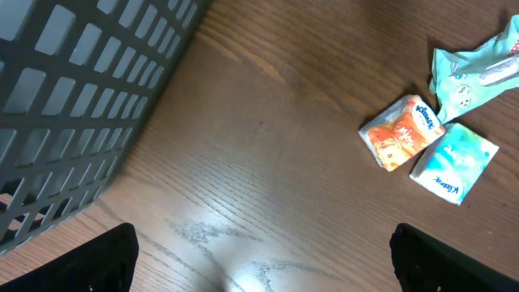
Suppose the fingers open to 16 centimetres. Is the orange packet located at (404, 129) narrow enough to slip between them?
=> yes
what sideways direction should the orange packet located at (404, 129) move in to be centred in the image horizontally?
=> left
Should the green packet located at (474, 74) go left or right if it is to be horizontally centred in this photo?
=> left
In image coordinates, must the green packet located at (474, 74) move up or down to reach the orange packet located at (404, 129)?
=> down
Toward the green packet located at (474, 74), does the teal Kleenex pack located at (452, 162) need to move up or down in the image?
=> up
